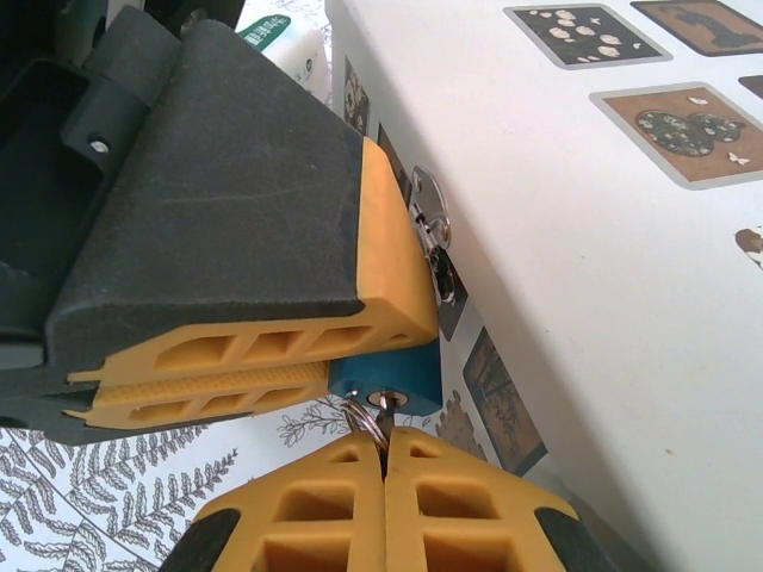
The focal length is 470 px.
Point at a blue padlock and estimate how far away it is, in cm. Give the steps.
Location: (409, 374)
Edges: (329, 383), (439, 377)
Size in pixels = sqrt((439 - 329)^2 + (383 - 377)^2) = 110 px
Real size: about 2.3 cm
Distance from the camera = focal length * real size / size in pixels = 470 * 2.3 / 110 = 9.8 cm
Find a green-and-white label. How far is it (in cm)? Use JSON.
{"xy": [260, 35], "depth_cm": 22.4}
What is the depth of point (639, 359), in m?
0.072
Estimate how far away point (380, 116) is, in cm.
12.7
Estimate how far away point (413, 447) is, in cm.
8.4
